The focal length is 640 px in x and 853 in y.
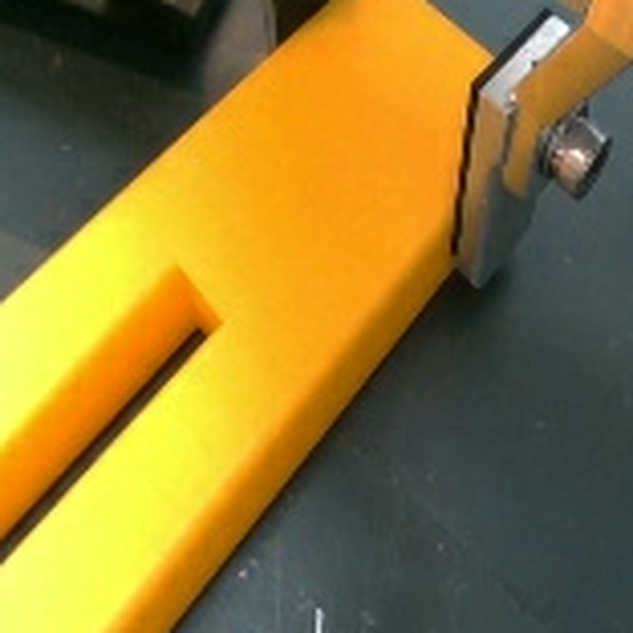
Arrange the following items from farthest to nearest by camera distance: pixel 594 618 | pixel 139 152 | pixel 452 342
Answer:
pixel 139 152 → pixel 452 342 → pixel 594 618

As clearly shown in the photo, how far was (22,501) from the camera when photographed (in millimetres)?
129

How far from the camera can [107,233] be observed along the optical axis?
0.135 meters

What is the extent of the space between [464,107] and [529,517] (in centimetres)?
6.8

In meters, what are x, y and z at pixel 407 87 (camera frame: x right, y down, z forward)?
(0.021, -0.040, 0.144)

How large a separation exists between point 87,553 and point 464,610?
0.223 feet

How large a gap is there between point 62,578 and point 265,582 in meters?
0.035

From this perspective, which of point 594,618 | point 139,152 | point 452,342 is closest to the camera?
point 594,618

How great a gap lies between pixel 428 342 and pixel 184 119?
7.6cm

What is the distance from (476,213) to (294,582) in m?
0.064

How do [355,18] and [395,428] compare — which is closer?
[395,428]

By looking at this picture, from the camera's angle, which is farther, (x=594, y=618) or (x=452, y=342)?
(x=452, y=342)

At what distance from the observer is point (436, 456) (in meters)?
0.129

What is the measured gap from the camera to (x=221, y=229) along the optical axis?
0.439 feet

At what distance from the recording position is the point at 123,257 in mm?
133

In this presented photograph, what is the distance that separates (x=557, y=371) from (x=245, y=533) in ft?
0.230

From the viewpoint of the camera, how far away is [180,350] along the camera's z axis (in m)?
0.143

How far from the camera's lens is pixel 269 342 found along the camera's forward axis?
0.125m

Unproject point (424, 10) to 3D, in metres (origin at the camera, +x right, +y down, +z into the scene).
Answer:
(0.027, -0.057, 0.152)

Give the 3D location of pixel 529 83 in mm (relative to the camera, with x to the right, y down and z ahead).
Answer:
(37, -30, 105)

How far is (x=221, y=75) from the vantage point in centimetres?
16.7

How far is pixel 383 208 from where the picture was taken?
13.3cm
